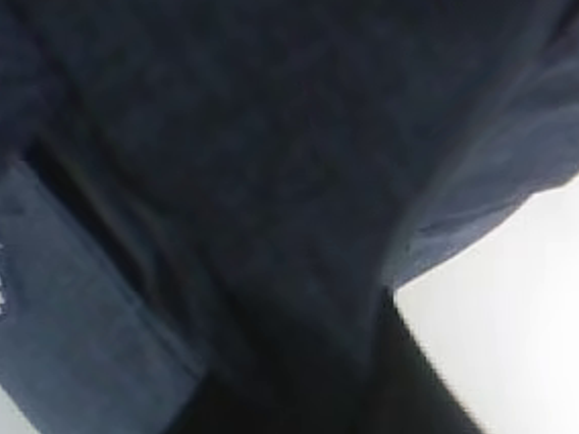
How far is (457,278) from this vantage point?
11.28 inches

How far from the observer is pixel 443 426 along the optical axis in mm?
88

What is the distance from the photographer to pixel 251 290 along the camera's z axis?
10.8cm

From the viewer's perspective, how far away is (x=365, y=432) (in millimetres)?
91

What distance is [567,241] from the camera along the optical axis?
297 mm

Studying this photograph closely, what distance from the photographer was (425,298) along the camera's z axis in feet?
0.930

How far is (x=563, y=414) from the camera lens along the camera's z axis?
293 millimetres

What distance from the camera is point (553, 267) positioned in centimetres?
29.5

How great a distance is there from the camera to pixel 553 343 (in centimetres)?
29.4
